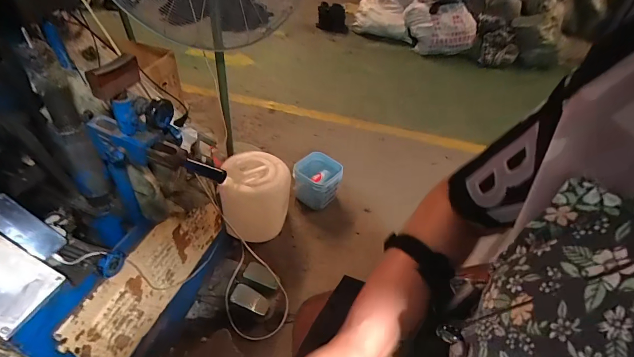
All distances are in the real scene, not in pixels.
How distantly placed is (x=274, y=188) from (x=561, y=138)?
123.5cm

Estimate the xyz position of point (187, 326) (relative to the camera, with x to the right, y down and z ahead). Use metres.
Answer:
(-0.479, 0.549, 1.216)

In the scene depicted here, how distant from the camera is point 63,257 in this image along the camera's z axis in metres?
0.719

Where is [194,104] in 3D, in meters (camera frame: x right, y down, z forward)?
(-0.862, -0.523, 2.312)

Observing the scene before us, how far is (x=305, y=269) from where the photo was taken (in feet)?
4.775

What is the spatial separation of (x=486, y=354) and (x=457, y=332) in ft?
0.103

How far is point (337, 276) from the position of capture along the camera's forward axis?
1.459 meters

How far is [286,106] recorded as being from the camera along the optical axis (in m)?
2.392

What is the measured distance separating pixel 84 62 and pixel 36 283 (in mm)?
546

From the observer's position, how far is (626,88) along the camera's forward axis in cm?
17.7

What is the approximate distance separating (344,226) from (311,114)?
995mm

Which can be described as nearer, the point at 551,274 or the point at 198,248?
the point at 551,274

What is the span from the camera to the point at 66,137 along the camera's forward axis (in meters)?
0.667

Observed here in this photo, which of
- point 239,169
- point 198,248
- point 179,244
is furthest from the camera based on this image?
point 239,169

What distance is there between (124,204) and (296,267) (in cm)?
82.7

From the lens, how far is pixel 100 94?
52.4 centimetres

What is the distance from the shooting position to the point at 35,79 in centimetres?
57.4

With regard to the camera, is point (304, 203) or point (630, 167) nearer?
point (630, 167)

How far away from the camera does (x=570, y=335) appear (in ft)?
0.568

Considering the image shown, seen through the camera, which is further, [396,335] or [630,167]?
[396,335]

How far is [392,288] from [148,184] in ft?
2.182

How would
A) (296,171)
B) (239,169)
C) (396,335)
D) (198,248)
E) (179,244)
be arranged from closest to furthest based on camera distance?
1. (396,335)
2. (179,244)
3. (198,248)
4. (239,169)
5. (296,171)

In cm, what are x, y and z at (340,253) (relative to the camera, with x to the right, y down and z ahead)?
(11.0, 35.8, 155.9)
